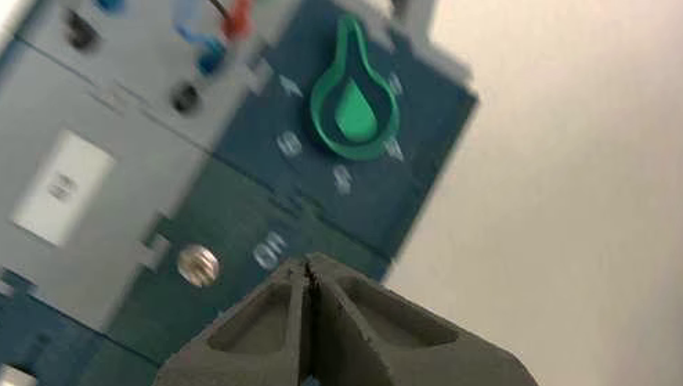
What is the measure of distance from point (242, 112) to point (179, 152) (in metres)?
0.04

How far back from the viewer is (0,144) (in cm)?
25.8

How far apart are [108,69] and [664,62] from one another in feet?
1.32

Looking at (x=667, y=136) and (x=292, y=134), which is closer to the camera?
(x=292, y=134)

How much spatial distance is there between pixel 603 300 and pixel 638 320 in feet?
0.10

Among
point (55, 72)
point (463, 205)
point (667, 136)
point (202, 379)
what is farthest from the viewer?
point (667, 136)

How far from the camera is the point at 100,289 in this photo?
0.889 ft

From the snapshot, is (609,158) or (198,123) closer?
(198,123)

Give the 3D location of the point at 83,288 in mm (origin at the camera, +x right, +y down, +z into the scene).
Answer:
(-121, 45, 269)

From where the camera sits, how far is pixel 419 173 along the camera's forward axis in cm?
31.9

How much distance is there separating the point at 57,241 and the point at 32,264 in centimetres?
1.5

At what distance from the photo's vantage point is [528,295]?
43.7cm

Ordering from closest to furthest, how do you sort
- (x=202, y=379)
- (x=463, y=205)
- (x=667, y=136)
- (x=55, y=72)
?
(x=202, y=379), (x=55, y=72), (x=463, y=205), (x=667, y=136)

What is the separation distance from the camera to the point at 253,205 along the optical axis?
29.3cm

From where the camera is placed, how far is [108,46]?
27.3 cm

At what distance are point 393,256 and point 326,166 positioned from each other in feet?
0.19

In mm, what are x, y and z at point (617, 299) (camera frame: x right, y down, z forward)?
(195, 76, 457)

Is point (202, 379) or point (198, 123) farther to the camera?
point (198, 123)

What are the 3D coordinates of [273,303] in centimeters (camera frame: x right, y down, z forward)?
(-1.3, 2.0, 10.8)

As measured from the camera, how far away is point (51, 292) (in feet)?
0.87

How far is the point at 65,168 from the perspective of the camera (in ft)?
0.88

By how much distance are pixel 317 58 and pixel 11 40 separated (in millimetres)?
147

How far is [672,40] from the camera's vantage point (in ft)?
1.55
